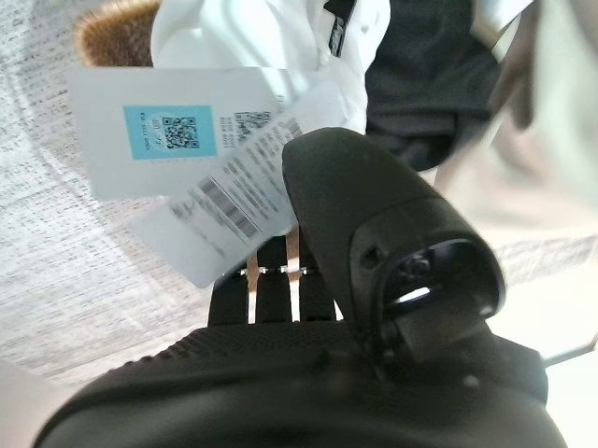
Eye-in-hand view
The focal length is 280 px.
Guess how far the point at column 377, row 104 is from the lens. Report lengths in inches. Answer: The point at column 377, row 104 sits about 13.1 in away.
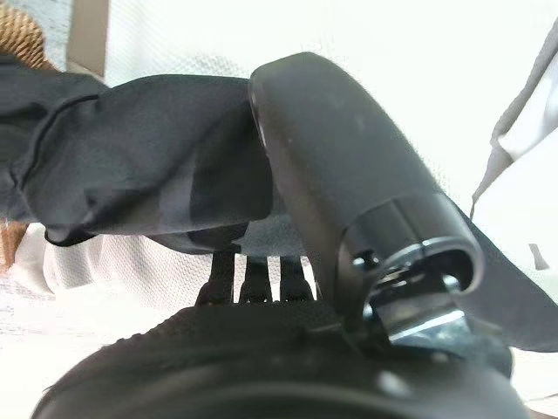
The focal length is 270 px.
Guess how far the point at column 362, row 69 is from the lens. Report lengths in inches. Answer: The point at column 362, row 69 sits about 7.0 in away.
